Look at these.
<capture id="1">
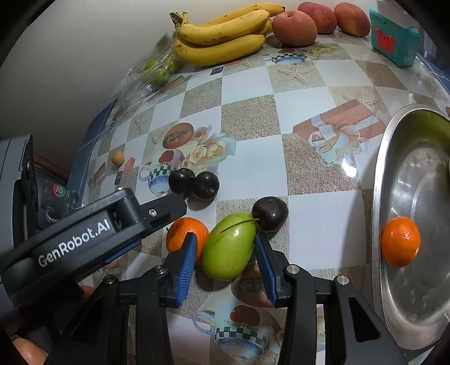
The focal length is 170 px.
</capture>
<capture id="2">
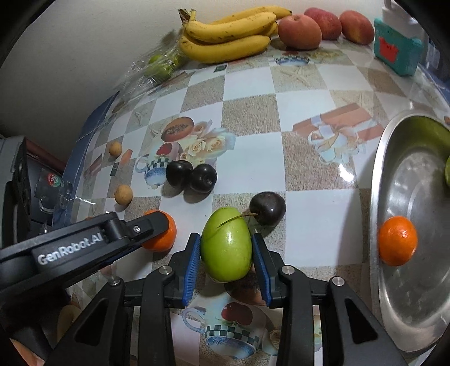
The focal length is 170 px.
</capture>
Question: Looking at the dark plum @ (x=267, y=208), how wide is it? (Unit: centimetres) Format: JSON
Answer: {"value_cm": 3}

